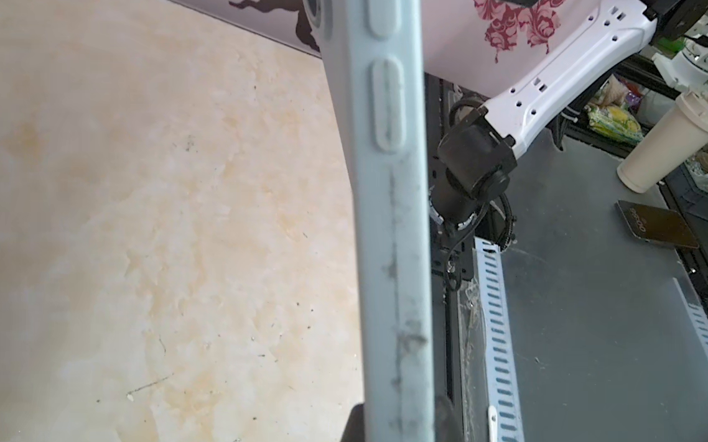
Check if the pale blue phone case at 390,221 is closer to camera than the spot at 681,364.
Yes

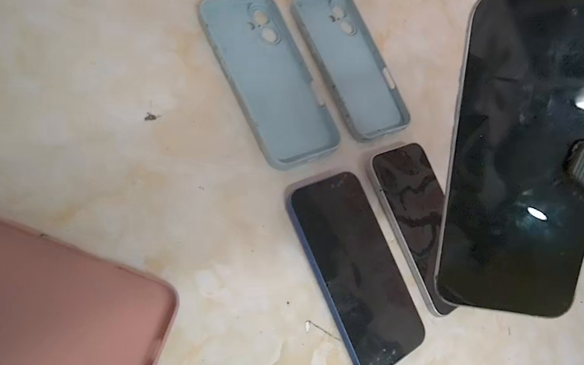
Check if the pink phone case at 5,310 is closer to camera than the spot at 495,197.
No

